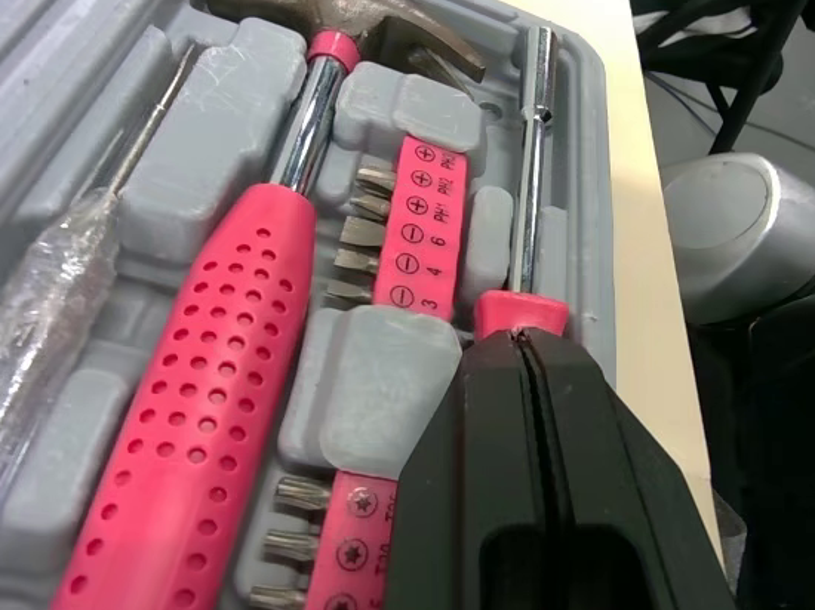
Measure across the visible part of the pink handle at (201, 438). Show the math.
True size ≈ 2.0 cm
Edge pixels: (131, 409), (257, 461)
Apparent size = √((257 - 131)² + (461 - 409)²) = 136 px
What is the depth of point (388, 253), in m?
0.116
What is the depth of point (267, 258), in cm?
10.8
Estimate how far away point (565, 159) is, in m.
0.151
